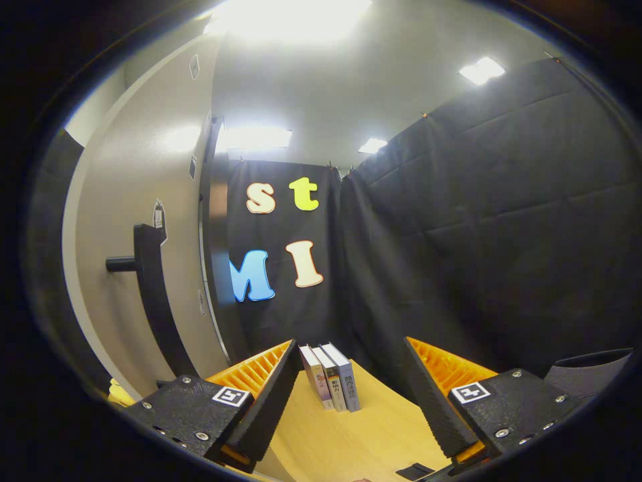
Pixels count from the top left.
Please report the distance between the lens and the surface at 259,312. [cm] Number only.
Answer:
110.6
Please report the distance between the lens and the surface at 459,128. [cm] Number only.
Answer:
56.6
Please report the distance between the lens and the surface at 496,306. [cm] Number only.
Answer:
46.8
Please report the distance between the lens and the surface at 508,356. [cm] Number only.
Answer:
38.6
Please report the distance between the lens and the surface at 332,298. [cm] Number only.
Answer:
125.8
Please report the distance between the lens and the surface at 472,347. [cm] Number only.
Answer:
52.9
